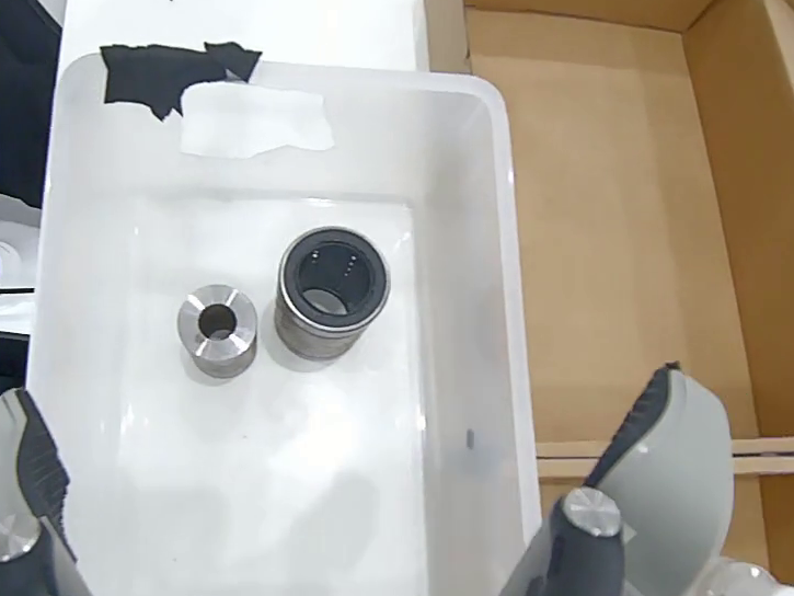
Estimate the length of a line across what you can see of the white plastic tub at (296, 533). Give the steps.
Actual size: about 19.1 cm
Edges: (31, 373), (528, 392)
Apparent size = sqrt((528 - 31)^2 + (392 - 373)^2) = 497 px
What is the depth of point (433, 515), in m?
0.29
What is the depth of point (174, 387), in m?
0.29
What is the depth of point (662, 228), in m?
0.34
